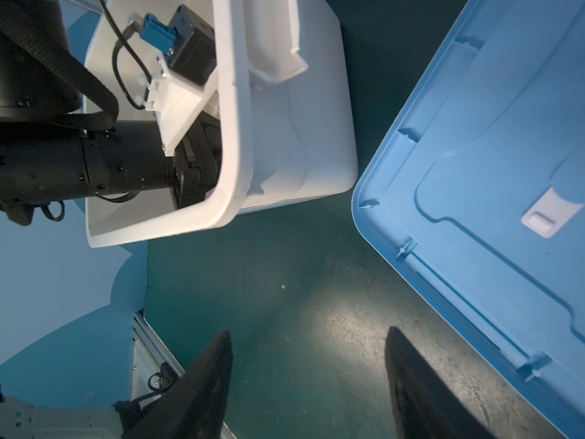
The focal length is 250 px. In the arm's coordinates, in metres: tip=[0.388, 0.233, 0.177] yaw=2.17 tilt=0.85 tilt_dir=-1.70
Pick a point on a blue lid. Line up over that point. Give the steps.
Blue lid: pixel (502, 202)
Where the gripper would land: (417, 270)
Offset right in the picture ≈ 0.060 m
Offset up in the picture ≈ 0.054 m
Picture right, in the arm's axes = (cos(yaw), sin(yaw)) = (cos(2.17), sin(2.17)) = (-0.564, 0.826)
Picture up, in the arm's axes = (-sin(yaw), cos(yaw)) = (-0.826, -0.564)
Move = offset right × picture right + offset up × picture up = 0.060 × (-0.564, 0.826) + 0.054 × (-0.826, -0.564) = (-0.078, 0.019) m
Goal = tip + move = (0.388, 0.233) + (-0.078, 0.019) = (0.310, 0.252) m
Distance to move = √((-0.078)² + 0.019²) = 0.080 m
Already lined up (within 0.02 m)? 0.080 ≥ 0.02, so no
